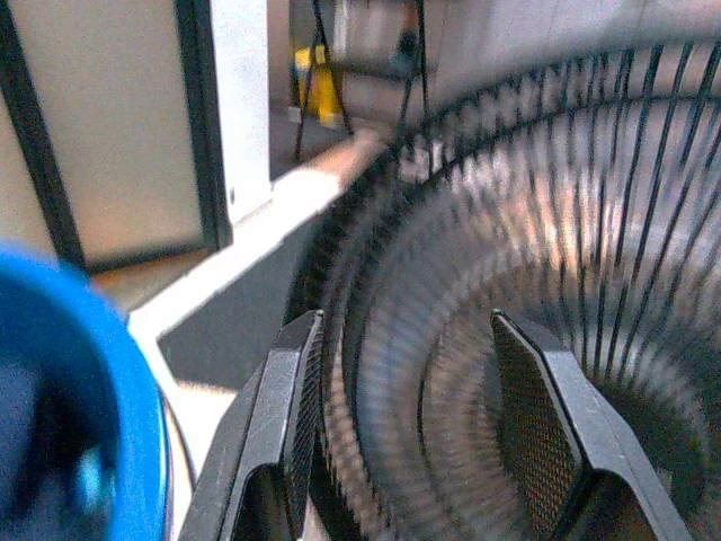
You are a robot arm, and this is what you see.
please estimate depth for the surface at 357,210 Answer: Around 242 mm.
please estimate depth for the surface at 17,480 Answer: Around 182 mm.
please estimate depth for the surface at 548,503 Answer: Around 78 mm.
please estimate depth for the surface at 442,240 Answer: Around 235 mm.
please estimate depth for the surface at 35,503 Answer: Around 182 mm.
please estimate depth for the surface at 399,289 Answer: Around 246 mm.
